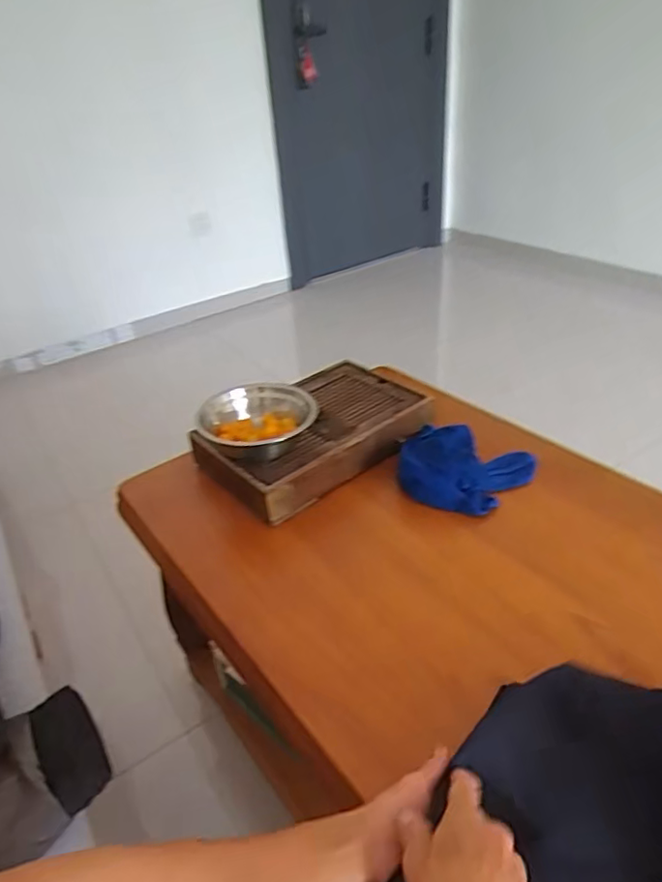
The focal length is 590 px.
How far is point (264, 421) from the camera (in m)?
0.843
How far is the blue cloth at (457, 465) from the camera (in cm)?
84.6
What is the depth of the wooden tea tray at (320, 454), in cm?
92.7
